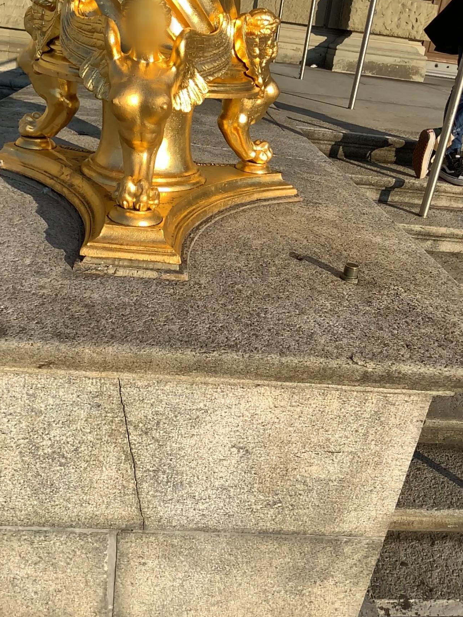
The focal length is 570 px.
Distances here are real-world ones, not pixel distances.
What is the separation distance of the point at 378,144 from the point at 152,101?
7.88ft

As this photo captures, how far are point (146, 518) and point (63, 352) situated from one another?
53cm

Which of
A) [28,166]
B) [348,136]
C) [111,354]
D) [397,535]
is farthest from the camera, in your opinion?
[348,136]

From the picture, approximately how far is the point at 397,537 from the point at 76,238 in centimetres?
145

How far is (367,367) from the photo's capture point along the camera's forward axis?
3.13 ft

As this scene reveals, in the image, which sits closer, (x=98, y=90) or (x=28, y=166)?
(x=98, y=90)

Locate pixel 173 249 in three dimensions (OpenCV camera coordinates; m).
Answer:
(-0.12, -0.12, 1.15)

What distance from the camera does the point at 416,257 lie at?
55.8 inches

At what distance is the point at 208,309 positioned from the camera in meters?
1.02

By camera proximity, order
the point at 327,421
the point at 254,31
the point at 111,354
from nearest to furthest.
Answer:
1. the point at 111,354
2. the point at 327,421
3. the point at 254,31

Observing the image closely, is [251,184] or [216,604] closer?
[216,604]

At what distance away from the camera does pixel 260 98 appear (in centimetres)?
142

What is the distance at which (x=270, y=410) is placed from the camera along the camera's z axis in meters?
1.13

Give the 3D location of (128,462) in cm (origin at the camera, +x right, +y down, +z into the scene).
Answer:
(-21, 31, 116)

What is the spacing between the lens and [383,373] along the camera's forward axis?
0.96 metres

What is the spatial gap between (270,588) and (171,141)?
109 centimetres

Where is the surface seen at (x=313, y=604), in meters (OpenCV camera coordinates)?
(0.20, 0.72, 1.43)

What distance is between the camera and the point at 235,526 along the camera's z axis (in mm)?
1274

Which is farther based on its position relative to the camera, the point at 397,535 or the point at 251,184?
the point at 397,535

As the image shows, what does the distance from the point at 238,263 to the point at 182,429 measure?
1.19 feet

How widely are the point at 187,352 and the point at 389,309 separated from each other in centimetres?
44

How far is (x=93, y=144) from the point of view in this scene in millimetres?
1626

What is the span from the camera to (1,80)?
2.38 metres
